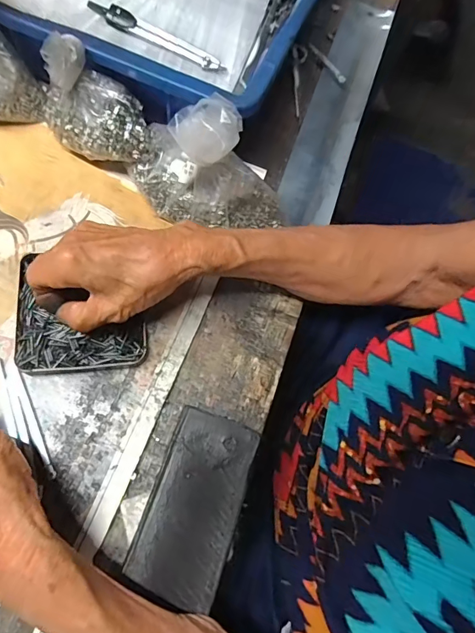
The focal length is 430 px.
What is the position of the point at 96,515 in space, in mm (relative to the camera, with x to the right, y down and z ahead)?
(-96, 133, 282)

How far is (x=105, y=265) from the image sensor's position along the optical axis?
0.258 meters

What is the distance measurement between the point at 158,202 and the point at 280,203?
10.3 centimetres

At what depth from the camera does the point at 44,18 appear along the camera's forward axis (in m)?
0.317

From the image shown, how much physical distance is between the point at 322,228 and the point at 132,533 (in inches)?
9.96

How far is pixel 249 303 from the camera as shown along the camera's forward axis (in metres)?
0.349

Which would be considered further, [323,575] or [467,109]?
[467,109]

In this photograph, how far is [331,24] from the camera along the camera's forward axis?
0.469 meters

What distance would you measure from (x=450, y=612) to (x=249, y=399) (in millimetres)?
159

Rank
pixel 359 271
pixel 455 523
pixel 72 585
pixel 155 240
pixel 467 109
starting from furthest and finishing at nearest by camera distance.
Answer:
pixel 467 109, pixel 359 271, pixel 155 240, pixel 455 523, pixel 72 585

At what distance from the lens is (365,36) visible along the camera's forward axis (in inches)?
18.40

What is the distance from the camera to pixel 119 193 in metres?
0.363

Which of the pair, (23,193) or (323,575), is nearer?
(323,575)

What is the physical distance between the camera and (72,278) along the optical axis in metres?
0.254

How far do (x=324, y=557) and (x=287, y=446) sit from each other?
0.110 metres

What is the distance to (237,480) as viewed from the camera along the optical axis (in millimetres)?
294

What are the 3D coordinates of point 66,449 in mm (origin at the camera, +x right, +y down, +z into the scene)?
(-121, 93, 290)

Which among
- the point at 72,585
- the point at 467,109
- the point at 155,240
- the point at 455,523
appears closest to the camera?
the point at 72,585

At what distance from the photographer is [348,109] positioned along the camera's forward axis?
42.7 cm

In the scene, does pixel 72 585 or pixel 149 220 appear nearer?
pixel 72 585

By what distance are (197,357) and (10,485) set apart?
0.155 metres

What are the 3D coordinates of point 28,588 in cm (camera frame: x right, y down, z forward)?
(-10.3, 13.3, 20.3)

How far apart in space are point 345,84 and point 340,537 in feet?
1.323
